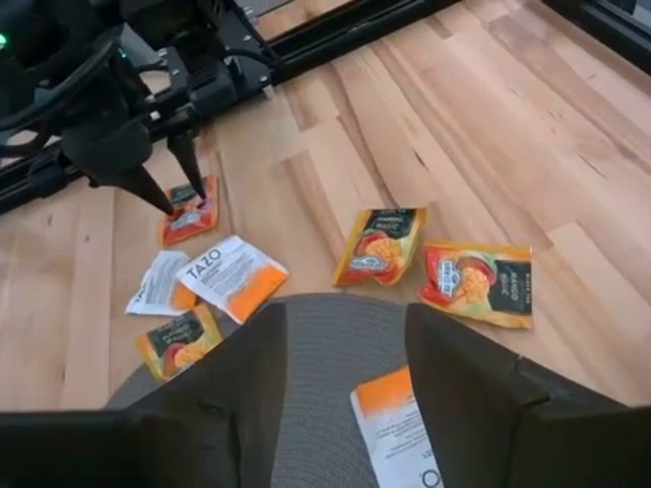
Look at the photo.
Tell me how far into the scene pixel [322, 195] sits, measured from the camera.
About 41.2 cm from the camera.
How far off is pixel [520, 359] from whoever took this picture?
About 7.6 cm.
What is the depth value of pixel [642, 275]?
I'd estimate 29.3 cm.
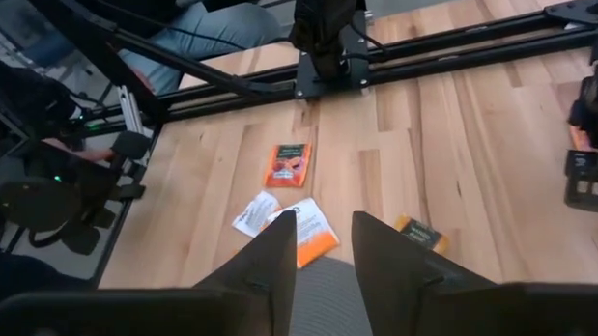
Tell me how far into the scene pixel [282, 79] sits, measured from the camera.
About 58.8 cm from the camera.
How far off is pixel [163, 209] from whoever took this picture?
About 51.3 cm.
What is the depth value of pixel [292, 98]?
I'd estimate 55.8 cm.
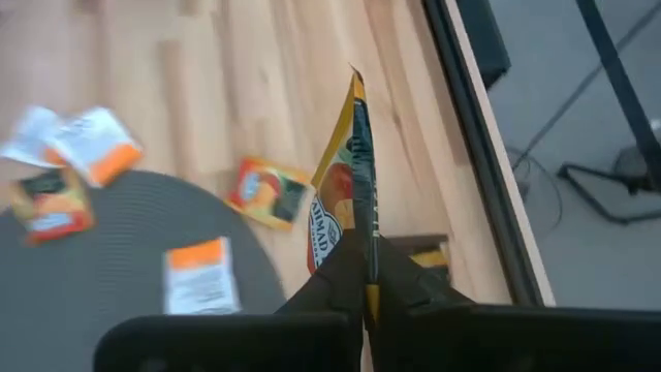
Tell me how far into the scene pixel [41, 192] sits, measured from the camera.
About 35.0 cm from the camera.
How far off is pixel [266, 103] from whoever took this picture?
About 37.8 cm.
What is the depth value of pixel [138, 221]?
I'd estimate 34.9 cm.
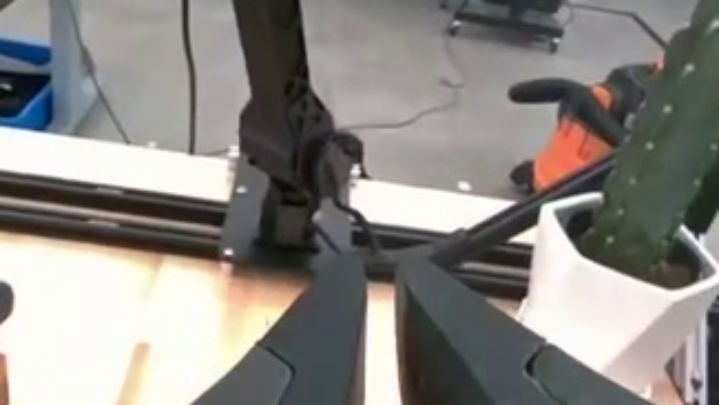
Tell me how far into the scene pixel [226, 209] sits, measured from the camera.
About 72.6 cm from the camera.
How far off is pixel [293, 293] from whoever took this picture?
About 67.0 cm.
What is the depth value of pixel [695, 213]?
I'd estimate 65.8 cm.
